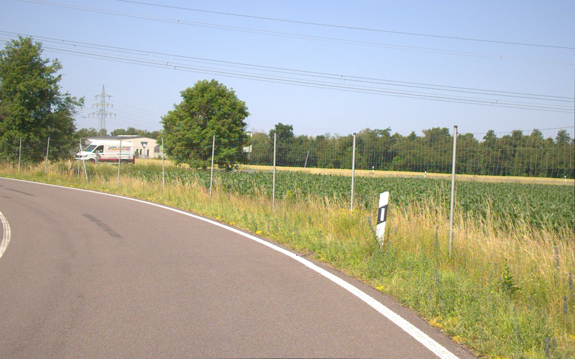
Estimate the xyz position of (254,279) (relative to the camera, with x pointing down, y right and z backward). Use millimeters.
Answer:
(1285, -390, -12827)

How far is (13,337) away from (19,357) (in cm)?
93

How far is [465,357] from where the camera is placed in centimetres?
789

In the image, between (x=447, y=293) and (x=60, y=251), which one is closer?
(x=447, y=293)

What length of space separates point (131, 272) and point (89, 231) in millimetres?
6861

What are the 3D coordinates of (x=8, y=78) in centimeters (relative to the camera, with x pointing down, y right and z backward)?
(-667, -1912, -7089)

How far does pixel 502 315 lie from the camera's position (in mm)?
9384

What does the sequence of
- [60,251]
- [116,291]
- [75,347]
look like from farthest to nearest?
1. [60,251]
2. [116,291]
3. [75,347]

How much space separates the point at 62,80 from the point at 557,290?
205 ft

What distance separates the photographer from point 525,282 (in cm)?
1129

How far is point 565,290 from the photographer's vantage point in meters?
9.45

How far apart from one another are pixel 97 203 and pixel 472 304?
67.8ft

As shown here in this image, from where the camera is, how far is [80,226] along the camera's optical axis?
2148 cm

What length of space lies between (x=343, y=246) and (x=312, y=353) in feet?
23.6

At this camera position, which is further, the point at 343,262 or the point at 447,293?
the point at 343,262

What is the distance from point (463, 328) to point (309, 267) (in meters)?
5.54

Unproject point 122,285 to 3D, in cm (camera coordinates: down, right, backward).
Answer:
(131, -196, -1231)

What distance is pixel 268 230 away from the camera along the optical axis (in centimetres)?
1926

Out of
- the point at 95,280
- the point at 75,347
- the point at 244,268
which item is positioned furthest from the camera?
the point at 244,268

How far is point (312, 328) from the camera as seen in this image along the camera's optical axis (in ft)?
30.3

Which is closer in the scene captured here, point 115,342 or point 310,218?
point 115,342

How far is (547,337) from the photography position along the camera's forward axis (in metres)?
8.18

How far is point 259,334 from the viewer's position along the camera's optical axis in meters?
8.97
